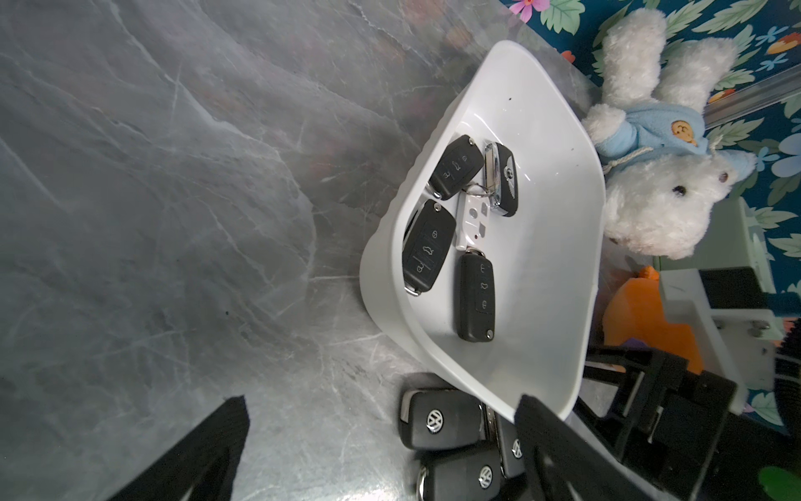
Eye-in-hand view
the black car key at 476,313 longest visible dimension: 2.7 inches
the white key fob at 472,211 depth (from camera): 9.5 inches
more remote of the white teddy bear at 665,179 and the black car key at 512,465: the white teddy bear
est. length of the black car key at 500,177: 2.6 inches
